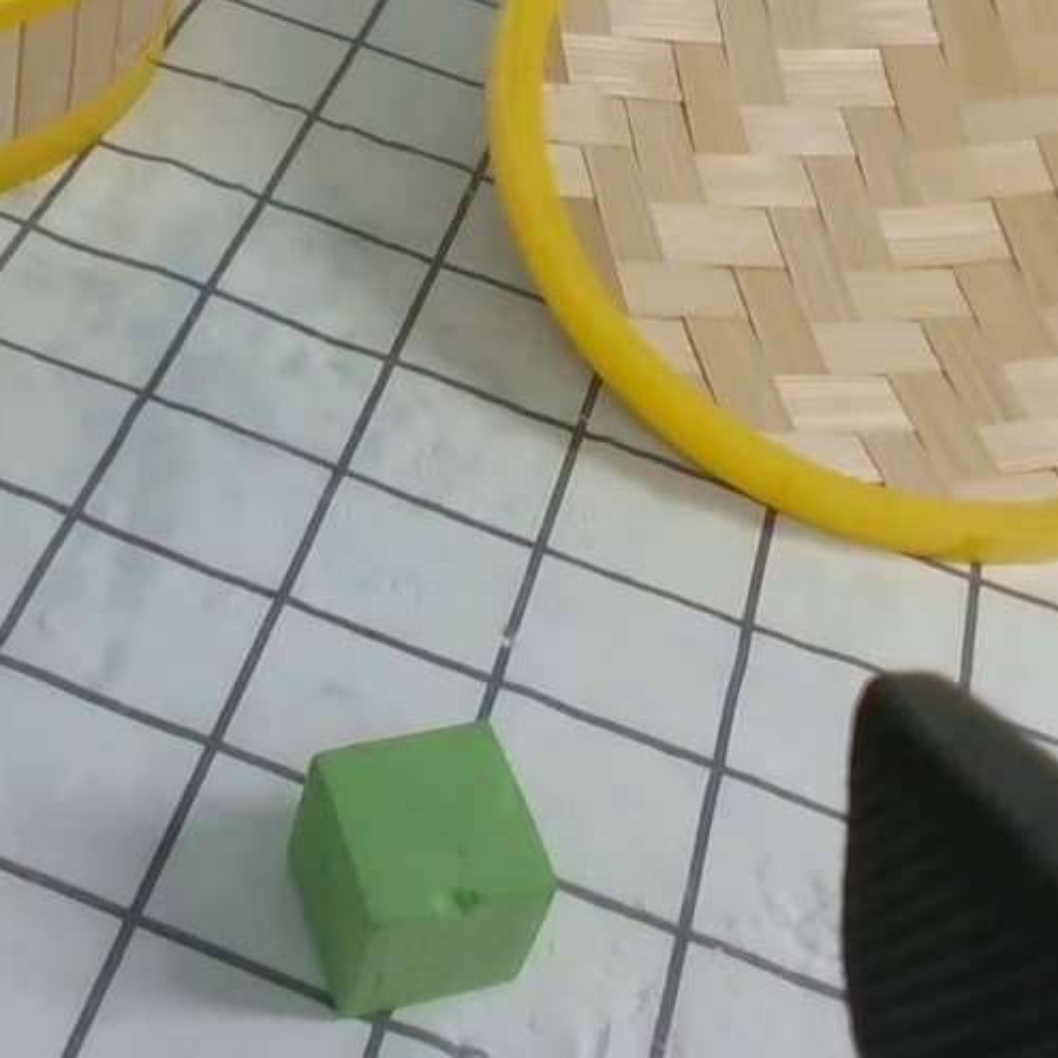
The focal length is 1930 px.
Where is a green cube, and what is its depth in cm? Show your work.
Location: (415, 851)
Opposite edges: (300, 893), (540, 839)
Apparent span = sqrt((540 - 300)^2 + (893 - 839)^2) = 246 px
Physical span ≈ 4.5 cm
Distance = focal length * physical span / apparent span = 1930 * 4.5 / 246 = 35.3 cm
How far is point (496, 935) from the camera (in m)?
0.337
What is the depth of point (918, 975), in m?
0.105
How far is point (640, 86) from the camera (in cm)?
50.7
